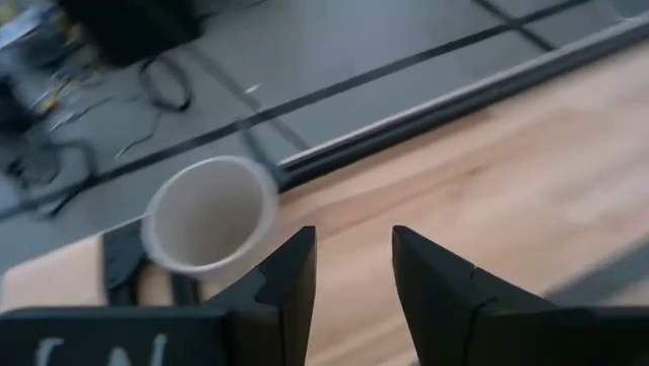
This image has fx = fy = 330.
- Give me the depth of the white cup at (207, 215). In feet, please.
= 0.8
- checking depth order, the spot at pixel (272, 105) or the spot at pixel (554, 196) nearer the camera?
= spot at pixel (554, 196)
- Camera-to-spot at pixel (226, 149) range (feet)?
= 5.0
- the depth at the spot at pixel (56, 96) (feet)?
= 6.3
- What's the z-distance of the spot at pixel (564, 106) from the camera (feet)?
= 1.2
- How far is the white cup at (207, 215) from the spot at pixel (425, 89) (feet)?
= 5.2
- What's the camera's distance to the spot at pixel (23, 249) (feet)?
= 4.4
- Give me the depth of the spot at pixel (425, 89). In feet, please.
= 5.3
